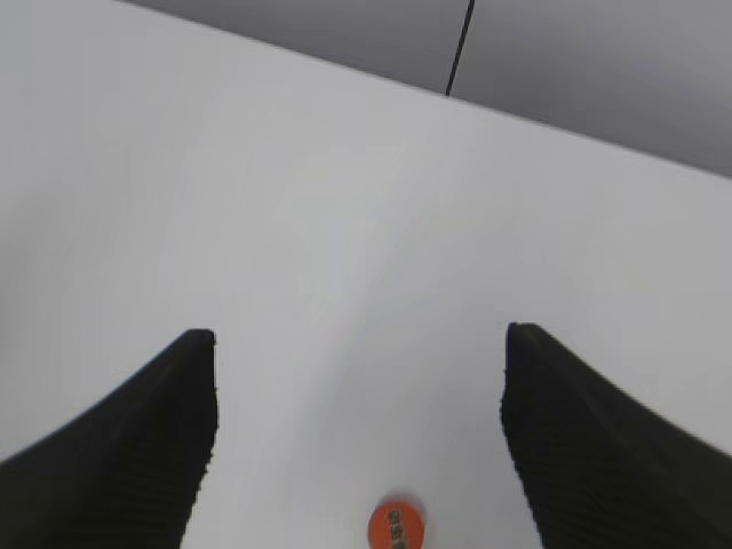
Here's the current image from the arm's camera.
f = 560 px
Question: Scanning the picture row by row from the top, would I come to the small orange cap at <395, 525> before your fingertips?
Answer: no

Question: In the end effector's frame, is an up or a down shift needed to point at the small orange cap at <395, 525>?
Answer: down

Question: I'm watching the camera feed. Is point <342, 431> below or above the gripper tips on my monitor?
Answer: below

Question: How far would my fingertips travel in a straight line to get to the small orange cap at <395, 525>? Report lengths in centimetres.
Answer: 21.6 cm

